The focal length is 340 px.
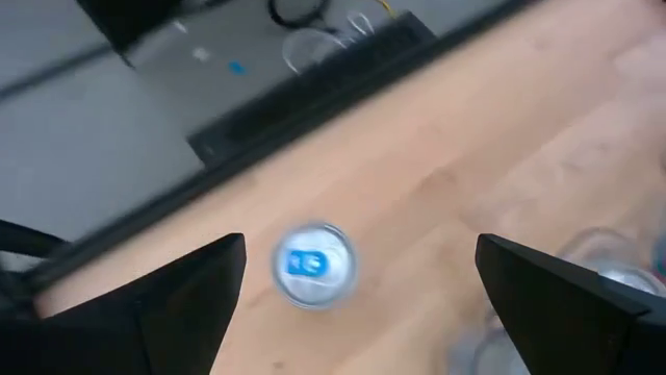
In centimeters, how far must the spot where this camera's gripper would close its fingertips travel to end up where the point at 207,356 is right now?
5.4

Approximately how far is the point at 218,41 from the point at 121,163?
0.635 metres

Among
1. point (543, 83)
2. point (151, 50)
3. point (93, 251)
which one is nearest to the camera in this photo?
point (93, 251)

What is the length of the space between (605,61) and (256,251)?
1.641 feet

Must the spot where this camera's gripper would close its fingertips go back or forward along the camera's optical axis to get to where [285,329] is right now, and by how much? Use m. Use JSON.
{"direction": "forward", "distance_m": 0.196}

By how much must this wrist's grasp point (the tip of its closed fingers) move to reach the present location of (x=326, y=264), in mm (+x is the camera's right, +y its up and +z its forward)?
(-16, -24, 87)

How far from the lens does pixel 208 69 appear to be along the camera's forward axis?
4.497 feet

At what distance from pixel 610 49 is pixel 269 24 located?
1.325 metres

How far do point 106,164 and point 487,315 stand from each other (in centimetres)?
133.7

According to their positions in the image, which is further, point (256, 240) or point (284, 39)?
point (284, 39)

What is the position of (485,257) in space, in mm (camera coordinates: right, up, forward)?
(45, -20, 102)

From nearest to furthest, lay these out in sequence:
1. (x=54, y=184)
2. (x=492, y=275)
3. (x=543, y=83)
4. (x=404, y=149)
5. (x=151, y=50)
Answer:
1. (x=492, y=275)
2. (x=404, y=149)
3. (x=543, y=83)
4. (x=54, y=184)
5. (x=151, y=50)

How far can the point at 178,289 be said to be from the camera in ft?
0.227

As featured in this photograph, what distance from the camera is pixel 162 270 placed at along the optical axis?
77 millimetres

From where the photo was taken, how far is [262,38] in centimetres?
143.9

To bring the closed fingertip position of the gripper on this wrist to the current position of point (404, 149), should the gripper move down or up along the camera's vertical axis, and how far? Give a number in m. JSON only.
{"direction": "up", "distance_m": 0.064}

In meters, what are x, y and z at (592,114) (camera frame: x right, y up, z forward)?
(0.315, 0.094, 0.409)

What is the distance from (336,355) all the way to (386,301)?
6.7 centimetres

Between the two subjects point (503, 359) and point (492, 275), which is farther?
point (503, 359)

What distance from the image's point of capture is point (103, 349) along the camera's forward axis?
50mm

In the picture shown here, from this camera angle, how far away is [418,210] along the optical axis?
0.352m

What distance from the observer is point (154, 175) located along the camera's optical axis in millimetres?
1208

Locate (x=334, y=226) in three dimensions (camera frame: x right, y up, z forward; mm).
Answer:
(-1, -36, 340)

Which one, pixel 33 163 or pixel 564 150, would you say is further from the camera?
pixel 33 163

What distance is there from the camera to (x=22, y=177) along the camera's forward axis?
117.4cm

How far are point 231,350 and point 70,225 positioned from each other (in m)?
1.159

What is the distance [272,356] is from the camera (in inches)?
11.73
